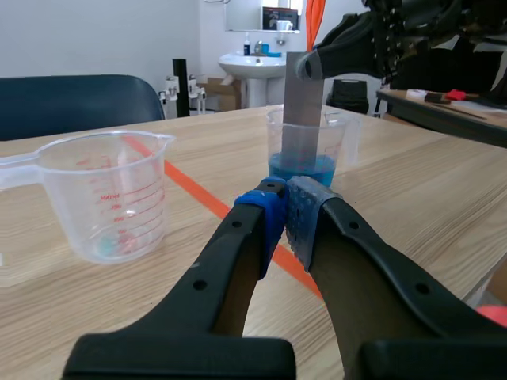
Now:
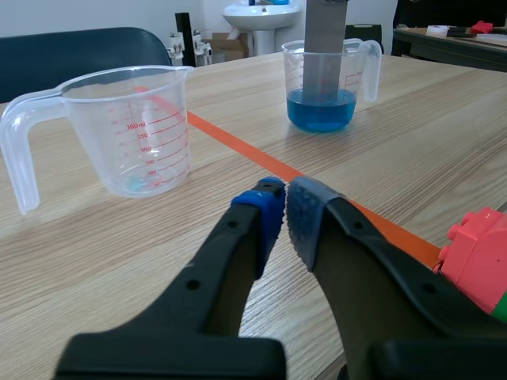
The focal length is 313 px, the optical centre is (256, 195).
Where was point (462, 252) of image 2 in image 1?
hidden
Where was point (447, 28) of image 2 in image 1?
[425, 93]
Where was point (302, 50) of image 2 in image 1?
[282, 120]
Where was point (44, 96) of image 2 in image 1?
[18, 162]
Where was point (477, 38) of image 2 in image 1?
[451, 105]
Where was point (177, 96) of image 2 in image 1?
[155, 167]
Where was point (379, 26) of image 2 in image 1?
[365, 82]
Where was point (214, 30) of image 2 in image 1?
[209, 75]
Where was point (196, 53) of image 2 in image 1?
[190, 96]
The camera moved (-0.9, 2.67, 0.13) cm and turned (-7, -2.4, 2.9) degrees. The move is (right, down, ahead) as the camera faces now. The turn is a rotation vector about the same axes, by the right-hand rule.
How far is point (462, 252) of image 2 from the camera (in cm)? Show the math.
Same point in image 1: hidden, so can't triangulate
Depth ≈ 15.5 cm
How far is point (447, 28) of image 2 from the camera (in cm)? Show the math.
Same point in image 1: (425, 93)
Lens distortion: small
Corrected for the turn = (425, 93) rotated by (7, 2.4, -2.9) degrees = (445, 36)
Shift in y = 36 − 28 = 8 px, too small to triangulate
Depth ≈ 90.5 cm
